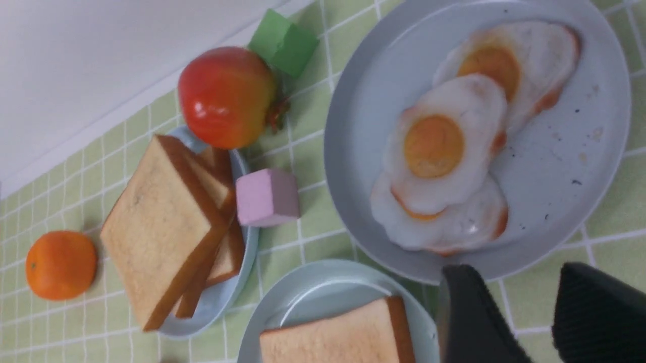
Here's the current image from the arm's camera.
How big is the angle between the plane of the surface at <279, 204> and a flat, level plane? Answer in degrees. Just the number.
86

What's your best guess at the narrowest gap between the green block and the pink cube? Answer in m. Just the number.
0.081

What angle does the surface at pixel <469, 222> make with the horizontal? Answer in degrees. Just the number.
4

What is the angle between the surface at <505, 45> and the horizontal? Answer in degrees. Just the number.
7

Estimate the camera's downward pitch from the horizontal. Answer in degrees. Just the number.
51

